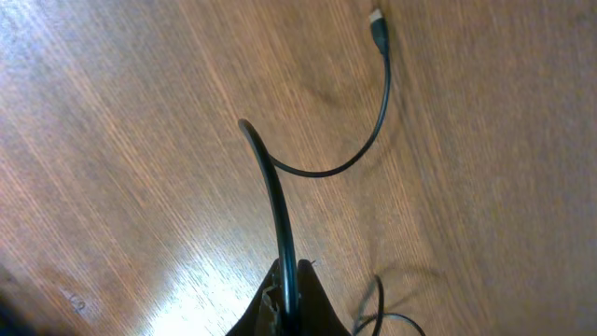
[INFO] point (249, 72) vs point (577, 91) nearer camera: Point (249, 72)
[INFO] point (282, 294) vs point (473, 208) nearer camera: Point (282, 294)
[INFO] distance point (249, 72) to point (473, 208): 208 millimetres
[INFO] 3D distance between point (282, 294) and point (237, 26): 173 millimetres
